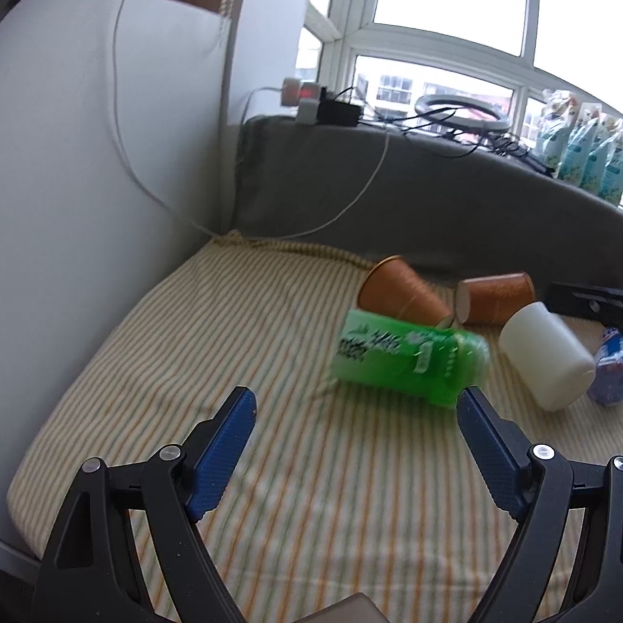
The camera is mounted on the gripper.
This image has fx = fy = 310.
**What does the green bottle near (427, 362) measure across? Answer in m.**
0.053 m

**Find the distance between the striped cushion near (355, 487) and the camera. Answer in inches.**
7.0 in

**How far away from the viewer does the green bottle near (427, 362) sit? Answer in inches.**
8.6 in

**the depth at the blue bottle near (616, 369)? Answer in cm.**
23.4 cm

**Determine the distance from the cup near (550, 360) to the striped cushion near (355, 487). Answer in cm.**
19.9 cm

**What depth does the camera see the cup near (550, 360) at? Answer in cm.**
23.4 cm

